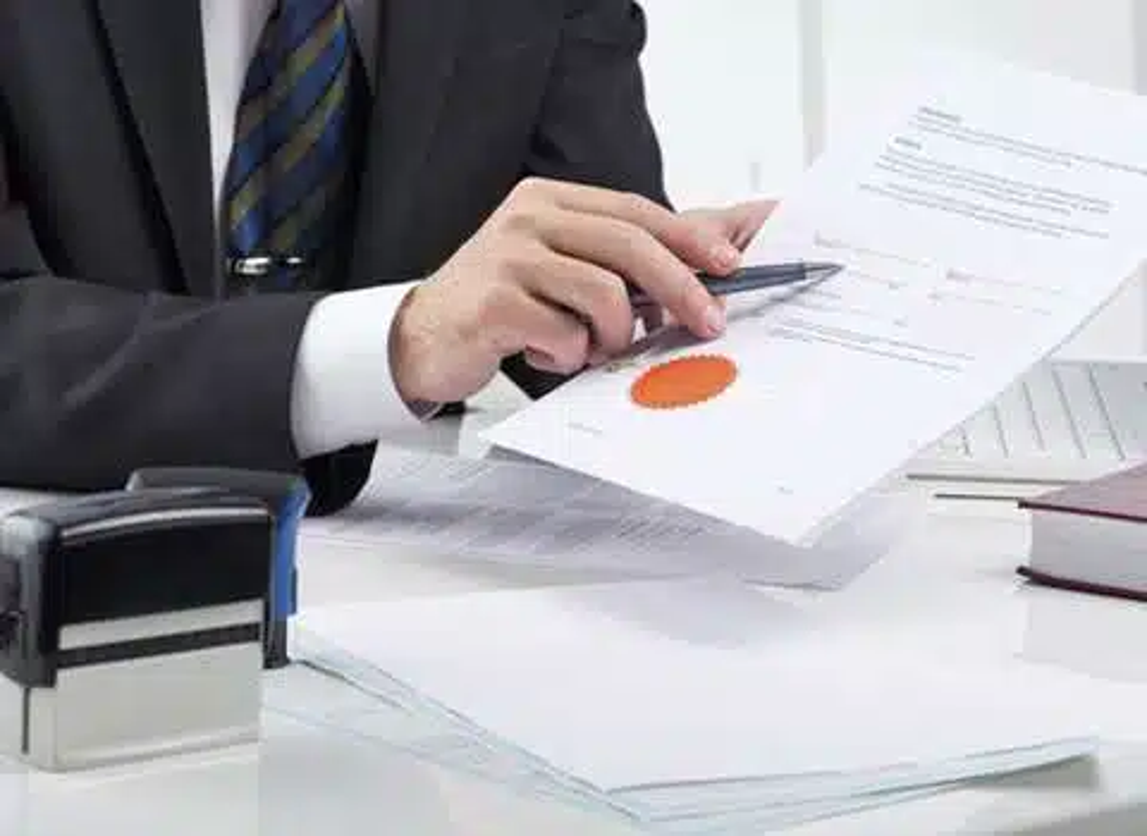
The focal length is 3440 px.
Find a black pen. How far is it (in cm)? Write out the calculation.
Pixel: (753, 278)
Edges: (629, 297), (842, 266)
Span in pixels = √((842 - 629)² + (297 - 266)²) = 215 px
Actual span ≈ 9.6 cm
Distance = focal length × actual span / span in pixels = 3440 × 9.6 / 215 = 153.6 cm
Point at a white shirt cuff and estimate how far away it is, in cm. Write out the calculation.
Pixel: (350, 373)
Edges: (333, 450), (369, 287)
Span in pixels = √((369 - 333)² + (450 - 287)²) = 167 px
Actual span ≈ 7.8 cm
Distance = focal length × actual span / span in pixels = 3440 × 7.8 / 167 = 160.7 cm
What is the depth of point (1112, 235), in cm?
149.0
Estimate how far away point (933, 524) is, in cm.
156.8
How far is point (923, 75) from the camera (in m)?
1.622
